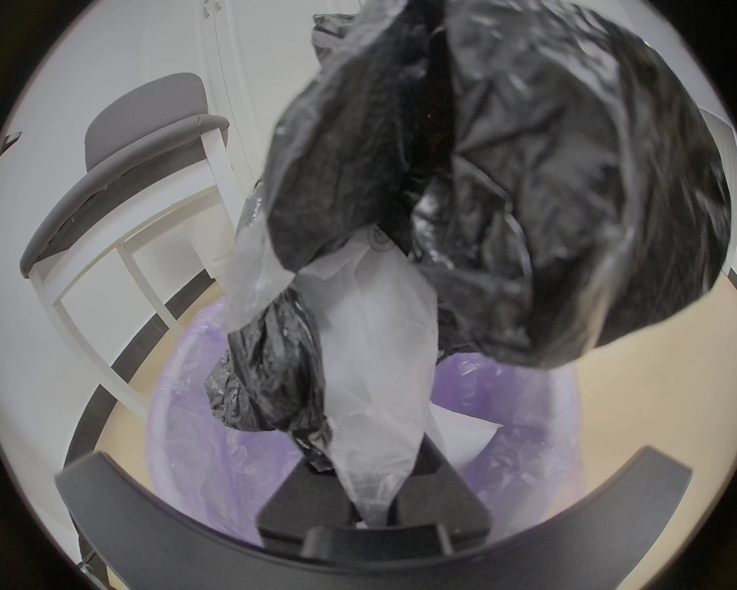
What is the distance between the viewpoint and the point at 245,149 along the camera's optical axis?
16.53 inches

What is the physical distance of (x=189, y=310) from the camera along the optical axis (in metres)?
0.714

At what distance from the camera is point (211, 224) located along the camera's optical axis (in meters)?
0.563

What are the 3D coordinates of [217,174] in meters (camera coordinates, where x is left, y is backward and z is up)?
(0.190, -0.186, 0.151)

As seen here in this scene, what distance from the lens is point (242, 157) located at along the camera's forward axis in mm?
433

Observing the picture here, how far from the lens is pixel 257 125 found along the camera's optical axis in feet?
1.254

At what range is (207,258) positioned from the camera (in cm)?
65.1

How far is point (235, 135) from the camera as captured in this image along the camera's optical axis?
0.393m

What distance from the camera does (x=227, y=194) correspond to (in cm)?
20.5

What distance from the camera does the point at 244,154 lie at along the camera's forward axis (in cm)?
43.0
